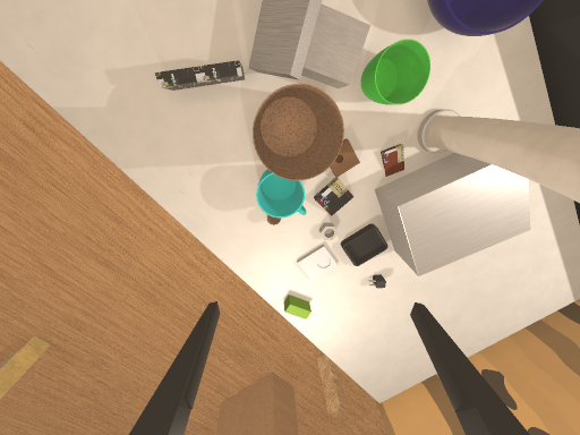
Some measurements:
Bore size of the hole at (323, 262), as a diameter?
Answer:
Approximately 3.7cm
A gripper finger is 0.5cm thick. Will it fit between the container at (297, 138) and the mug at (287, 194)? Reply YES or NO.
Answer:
YES
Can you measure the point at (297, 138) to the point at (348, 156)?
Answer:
Approximately 11.8cm
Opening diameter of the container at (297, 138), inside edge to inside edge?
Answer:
Approximately 13.0cm
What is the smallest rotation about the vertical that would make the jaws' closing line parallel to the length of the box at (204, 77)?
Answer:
Approximately 8 degrees
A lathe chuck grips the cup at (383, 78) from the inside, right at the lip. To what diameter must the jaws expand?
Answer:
Approximately 9.1cm
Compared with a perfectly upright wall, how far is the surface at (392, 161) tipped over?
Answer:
Approximately 75 degrees
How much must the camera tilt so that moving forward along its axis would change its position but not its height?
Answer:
Approximately 66 degrees
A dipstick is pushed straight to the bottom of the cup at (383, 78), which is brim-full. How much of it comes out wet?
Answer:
Approximately 9.0cm
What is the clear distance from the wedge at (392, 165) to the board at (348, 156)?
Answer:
Approximately 5.4cm
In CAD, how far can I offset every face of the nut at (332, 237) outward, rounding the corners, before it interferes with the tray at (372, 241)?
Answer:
Approximately 3.4cm
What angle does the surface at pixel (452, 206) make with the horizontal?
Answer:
Approximately 0 degrees
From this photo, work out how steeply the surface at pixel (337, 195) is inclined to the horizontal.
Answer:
Approximately 17 degrees
